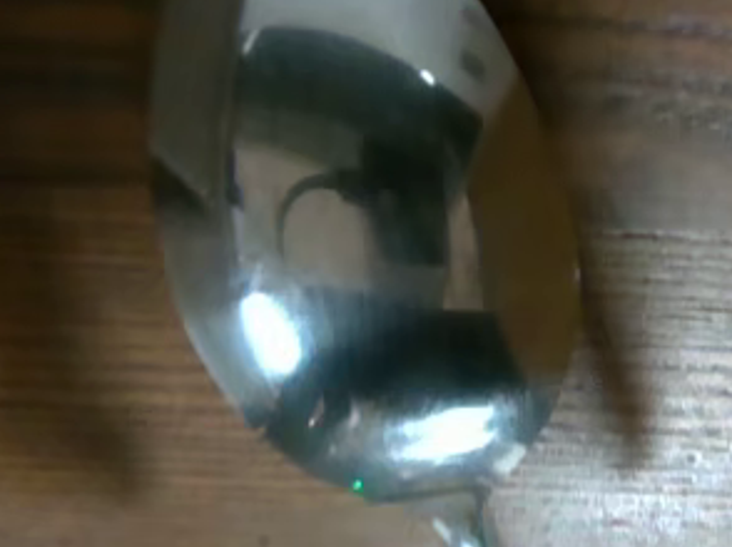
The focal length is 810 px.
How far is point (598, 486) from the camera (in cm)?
11.3
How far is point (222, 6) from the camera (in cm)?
7.7
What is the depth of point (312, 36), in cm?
7.6
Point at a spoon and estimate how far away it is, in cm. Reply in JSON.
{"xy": [369, 234], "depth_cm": 8.0}
